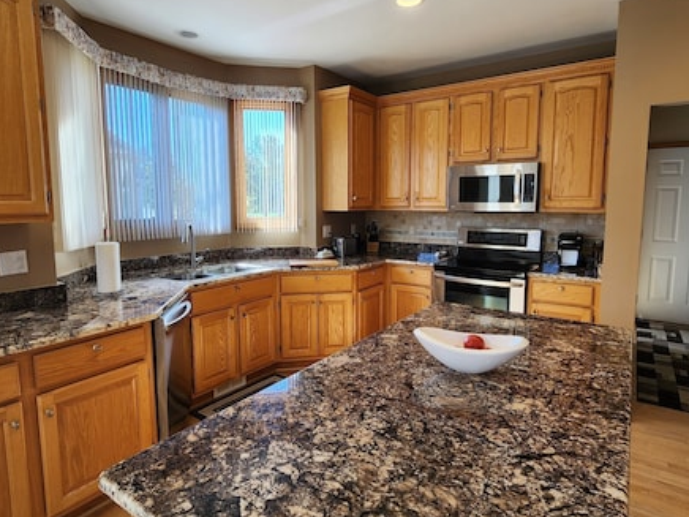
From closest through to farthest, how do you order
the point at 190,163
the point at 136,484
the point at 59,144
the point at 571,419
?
the point at 136,484 → the point at 571,419 → the point at 59,144 → the point at 190,163

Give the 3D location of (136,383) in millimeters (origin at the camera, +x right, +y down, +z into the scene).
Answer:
(-994, 595, 2012)

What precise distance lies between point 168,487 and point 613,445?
0.91 m

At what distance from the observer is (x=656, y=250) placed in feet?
15.2

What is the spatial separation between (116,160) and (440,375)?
2653 millimetres

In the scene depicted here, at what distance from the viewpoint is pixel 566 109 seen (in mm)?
3125

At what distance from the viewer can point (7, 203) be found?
70.7 inches

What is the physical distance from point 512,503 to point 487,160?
3222 mm

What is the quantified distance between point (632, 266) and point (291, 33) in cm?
285

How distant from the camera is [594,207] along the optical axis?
308 centimetres

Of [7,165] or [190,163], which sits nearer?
[7,165]

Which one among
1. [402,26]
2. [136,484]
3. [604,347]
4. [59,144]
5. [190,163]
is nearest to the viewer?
[136,484]

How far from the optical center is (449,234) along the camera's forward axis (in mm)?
4101

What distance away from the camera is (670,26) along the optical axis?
2.45 m

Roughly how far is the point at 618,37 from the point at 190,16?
2769 mm

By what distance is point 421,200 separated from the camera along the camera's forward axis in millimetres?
3921

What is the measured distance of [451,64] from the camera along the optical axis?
3.75 meters

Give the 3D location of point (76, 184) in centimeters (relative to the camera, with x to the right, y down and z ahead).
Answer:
(-160, -45, 249)

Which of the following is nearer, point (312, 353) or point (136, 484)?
point (136, 484)

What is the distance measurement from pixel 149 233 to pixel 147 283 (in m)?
0.58

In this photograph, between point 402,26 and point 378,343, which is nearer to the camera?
point 378,343

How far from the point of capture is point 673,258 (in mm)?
4571

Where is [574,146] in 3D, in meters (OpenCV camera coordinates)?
(1.75, -0.86, 3.12)
